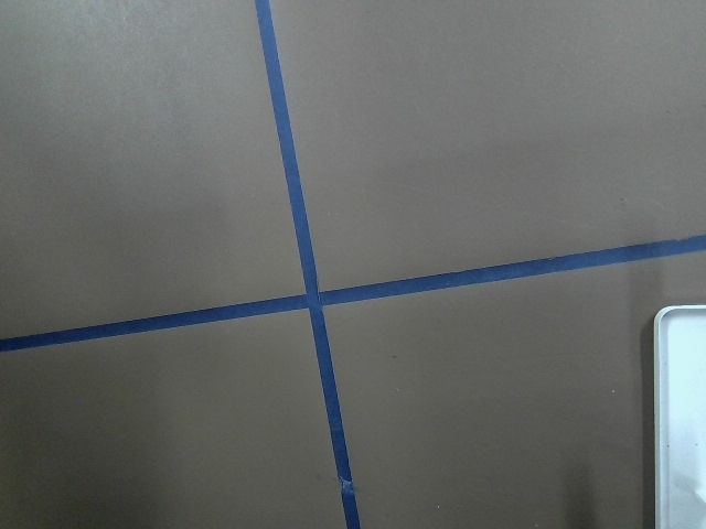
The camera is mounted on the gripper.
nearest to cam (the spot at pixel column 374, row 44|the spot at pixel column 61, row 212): the spot at pixel column 374, row 44
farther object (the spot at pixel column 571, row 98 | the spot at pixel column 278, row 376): the spot at pixel column 278, row 376
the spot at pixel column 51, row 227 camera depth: 39.2cm
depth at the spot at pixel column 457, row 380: 34.6cm
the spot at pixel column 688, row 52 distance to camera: 30.4cm
